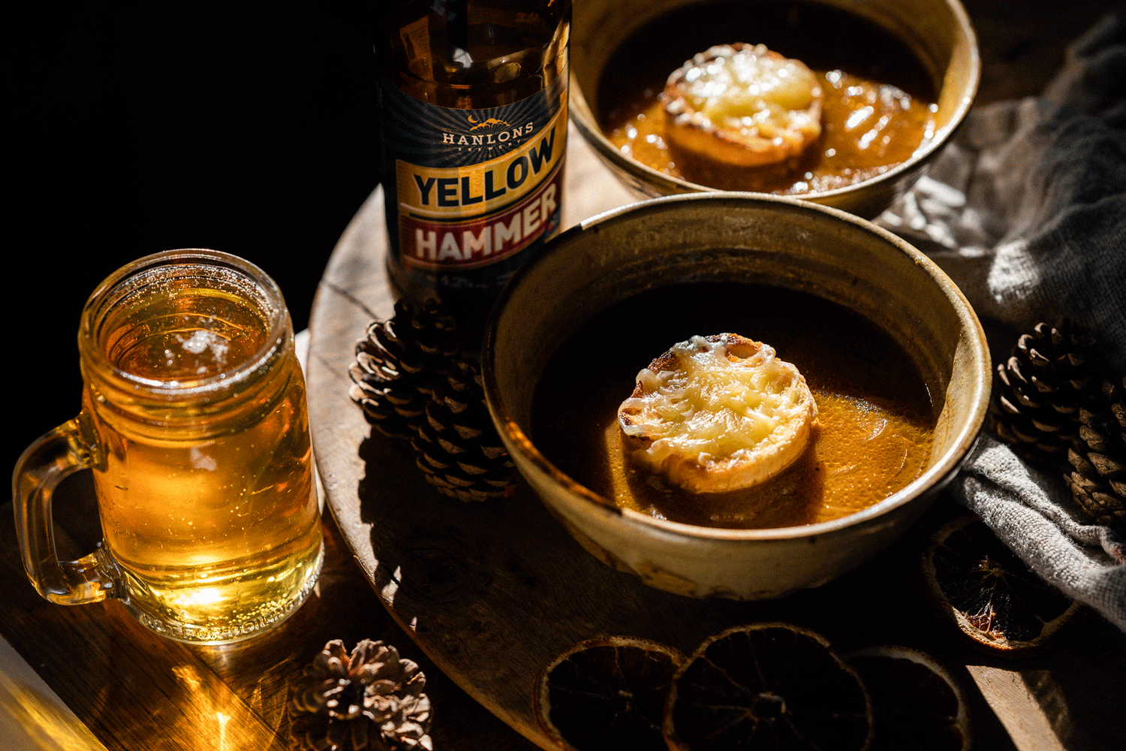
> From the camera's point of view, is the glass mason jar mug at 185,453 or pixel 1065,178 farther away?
pixel 1065,178
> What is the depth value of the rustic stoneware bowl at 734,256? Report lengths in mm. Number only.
603
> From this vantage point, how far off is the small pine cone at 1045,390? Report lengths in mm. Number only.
597
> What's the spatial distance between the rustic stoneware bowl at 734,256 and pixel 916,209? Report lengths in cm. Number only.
17.0
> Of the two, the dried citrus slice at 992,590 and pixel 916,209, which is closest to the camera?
dried citrus slice at 992,590
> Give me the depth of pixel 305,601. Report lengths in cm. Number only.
59.1
